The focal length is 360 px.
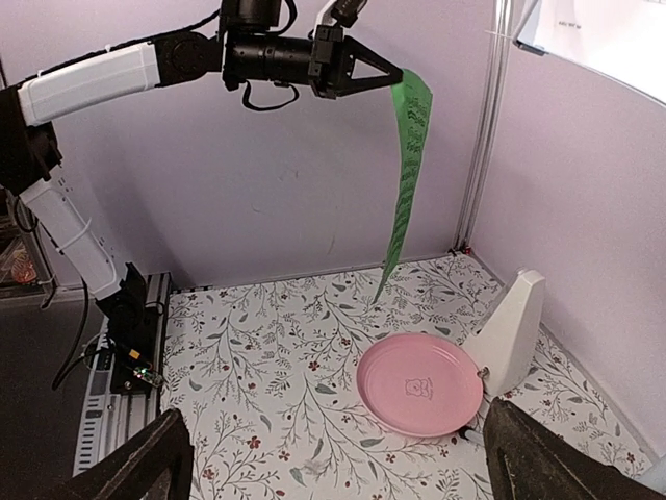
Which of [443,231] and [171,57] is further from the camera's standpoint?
[443,231]

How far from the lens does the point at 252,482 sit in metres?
0.372

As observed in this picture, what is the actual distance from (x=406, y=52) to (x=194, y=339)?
0.672 metres

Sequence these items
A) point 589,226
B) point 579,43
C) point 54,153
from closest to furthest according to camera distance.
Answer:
point 579,43 → point 54,153 → point 589,226

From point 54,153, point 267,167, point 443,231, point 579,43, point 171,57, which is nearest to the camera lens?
point 579,43

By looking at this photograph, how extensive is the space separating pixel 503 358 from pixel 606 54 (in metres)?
0.464

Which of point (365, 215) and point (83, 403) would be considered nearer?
point (83, 403)

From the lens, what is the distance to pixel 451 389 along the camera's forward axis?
0.503m

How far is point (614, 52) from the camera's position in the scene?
10.0cm

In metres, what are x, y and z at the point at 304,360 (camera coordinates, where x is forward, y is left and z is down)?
(0.555, 0.049, 0.183)

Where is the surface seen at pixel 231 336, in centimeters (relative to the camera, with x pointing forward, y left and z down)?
(59.0, 18.0, 15.5)

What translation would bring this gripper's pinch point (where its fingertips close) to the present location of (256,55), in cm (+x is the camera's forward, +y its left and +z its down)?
(25.1, 8.7, -26.3)

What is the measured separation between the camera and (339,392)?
50.7 centimetres

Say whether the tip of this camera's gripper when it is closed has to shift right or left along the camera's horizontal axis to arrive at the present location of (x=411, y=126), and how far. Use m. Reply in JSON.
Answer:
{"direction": "right", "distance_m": 0.085}

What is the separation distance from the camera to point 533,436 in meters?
0.070

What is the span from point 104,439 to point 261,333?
1.055ft

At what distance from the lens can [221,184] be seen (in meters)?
0.667

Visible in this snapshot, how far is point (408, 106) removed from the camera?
0.376 metres

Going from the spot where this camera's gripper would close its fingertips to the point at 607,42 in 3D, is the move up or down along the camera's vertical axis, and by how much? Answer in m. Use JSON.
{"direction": "up", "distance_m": 0.141}

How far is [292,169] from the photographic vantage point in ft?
2.279

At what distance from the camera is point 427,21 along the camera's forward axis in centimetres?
59.5

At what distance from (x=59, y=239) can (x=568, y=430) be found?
80.4cm

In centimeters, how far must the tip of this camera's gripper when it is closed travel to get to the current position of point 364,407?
42.6

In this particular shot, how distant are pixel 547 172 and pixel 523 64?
237 millimetres

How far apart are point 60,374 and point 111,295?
0.202 meters

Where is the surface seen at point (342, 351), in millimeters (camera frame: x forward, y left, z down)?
(577, -13, 173)

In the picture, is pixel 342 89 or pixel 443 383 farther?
pixel 443 383
